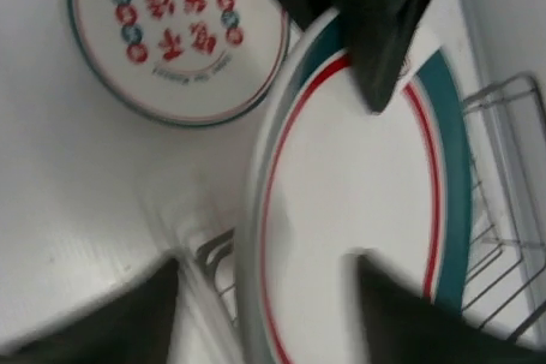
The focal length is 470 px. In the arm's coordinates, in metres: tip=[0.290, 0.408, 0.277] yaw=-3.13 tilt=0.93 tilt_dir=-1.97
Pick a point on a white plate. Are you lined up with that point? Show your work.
White plate: at (179, 28)
Going straight down, the gripper lands at: (109, 209)
Error right in the picture ≈ 0.059 m
Error up in the picture ≈ 0.158 m
Picture right, in the arm's axes = (cos(yaw), sin(yaw)) = (cos(-3.13), sin(-3.13)) = (-1.000, -0.012)
Picture up, in the arm's axes = (-sin(yaw), cos(yaw)) = (0.012, -1.000)
Move = error right · picture right + error up · picture up = 0.059 · (-1.000, -0.012) + 0.158 · (0.012, -1.000) = (-0.057, -0.159) m
New position = tip + move = (0.290, 0.408) + (-0.057, -0.159) = (0.233, 0.249) m
Distance to move = √((-0.057)² + (-0.159)²) = 0.169 m
Lined up (within 0.02 m)? 0.169 ≥ 0.02, so no
